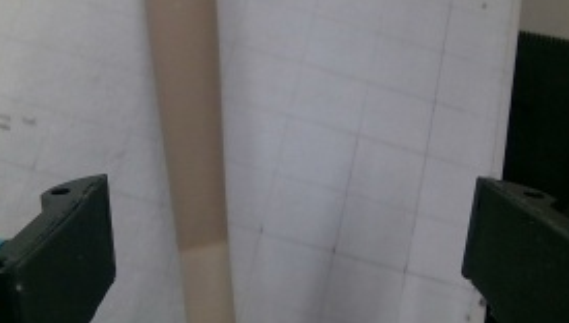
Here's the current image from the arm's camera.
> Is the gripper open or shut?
The gripper is open.
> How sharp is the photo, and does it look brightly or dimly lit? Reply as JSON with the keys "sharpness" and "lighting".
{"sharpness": "slightly soft", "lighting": "somewhat dim"}
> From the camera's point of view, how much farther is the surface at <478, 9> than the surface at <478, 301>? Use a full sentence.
The surface at <478, 9> is more remote from the camera than the surface at <478, 301> by 0.028 metres.
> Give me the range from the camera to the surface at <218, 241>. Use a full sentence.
The estimated depth of the surface at <218, 241> from the camera is 0.133 metres.
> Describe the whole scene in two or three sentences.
A pale surface marked with faint grid lines fills most of the view, with a long tan strip running from the top edge to the bottom. Two dark gripper fingers reach in from the left and right sides. A black area is visible along the right edge.
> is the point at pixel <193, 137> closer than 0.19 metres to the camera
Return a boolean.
True
